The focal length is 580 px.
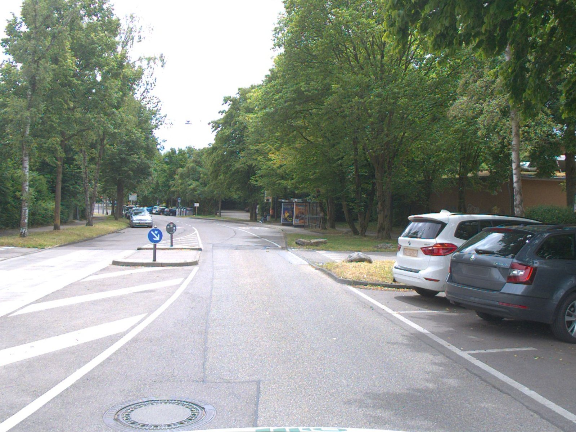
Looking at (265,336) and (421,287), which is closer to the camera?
(265,336)

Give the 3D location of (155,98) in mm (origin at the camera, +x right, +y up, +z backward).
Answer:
(-15110, 12748, -65640)

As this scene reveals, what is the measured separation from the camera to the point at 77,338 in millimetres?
6943

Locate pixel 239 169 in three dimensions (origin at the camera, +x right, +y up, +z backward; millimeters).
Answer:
(-5753, 5236, -68929)

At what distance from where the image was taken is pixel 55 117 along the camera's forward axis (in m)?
25.1

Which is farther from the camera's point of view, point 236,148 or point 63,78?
point 236,148

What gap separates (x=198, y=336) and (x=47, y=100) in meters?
21.7

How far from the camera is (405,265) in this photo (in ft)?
36.2

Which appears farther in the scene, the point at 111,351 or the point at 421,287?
the point at 421,287

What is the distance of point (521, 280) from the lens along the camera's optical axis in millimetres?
7183

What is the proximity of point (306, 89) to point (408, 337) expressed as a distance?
1992 cm

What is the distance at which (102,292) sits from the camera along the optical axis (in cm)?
1073

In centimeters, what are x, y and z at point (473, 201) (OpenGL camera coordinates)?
(1236, 93, -3907)

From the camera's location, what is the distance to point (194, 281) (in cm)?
1273

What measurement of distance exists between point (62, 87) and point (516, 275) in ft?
92.3

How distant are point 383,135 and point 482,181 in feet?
33.9

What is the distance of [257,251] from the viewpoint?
22.3 metres

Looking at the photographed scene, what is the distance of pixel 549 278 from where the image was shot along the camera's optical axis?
7484 millimetres

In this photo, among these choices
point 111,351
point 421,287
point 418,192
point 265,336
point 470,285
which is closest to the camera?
point 111,351

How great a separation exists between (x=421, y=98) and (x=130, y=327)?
19.8 meters

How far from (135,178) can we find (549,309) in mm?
51335

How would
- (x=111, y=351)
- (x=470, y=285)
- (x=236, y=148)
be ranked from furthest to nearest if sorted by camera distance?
(x=236, y=148) → (x=470, y=285) → (x=111, y=351)

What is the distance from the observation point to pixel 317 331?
7692 millimetres
